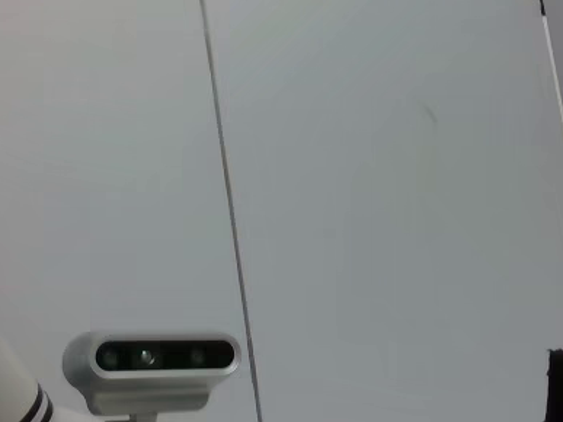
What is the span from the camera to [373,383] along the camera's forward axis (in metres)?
0.883

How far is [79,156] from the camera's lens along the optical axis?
849 millimetres

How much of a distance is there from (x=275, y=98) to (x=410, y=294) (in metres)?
0.243

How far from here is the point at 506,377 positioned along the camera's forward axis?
2.974 feet

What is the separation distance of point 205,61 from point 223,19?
0.047 m

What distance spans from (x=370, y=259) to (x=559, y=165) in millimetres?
233

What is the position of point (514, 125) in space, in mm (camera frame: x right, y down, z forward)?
(248, -91, 924)

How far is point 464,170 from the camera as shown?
2.995ft

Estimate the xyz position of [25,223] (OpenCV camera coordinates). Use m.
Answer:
(-0.235, 0.011, 0.833)

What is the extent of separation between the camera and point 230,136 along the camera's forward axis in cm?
87.7

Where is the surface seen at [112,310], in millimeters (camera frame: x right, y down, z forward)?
(-157, 93, 843)

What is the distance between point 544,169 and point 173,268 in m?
0.403

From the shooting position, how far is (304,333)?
34.46 inches

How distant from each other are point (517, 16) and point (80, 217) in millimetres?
499

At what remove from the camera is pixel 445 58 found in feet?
3.010

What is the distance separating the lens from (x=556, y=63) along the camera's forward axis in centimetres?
93.8

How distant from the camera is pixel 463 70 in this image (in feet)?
3.016

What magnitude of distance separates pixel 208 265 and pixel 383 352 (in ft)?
0.642
